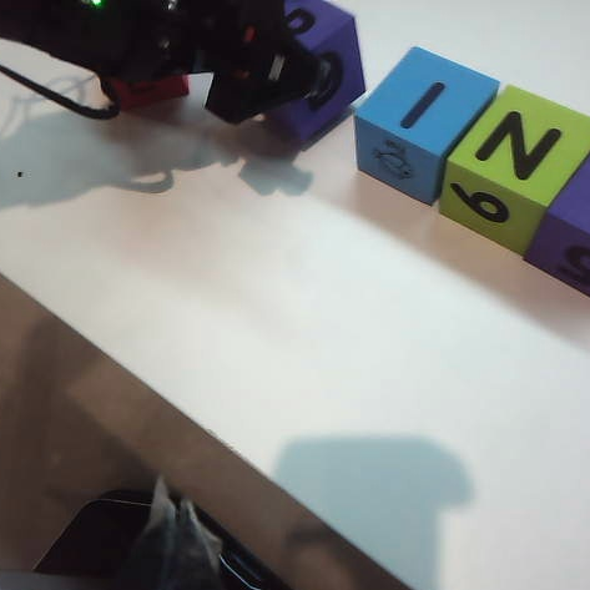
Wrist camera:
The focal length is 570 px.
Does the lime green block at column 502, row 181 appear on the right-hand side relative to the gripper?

Yes

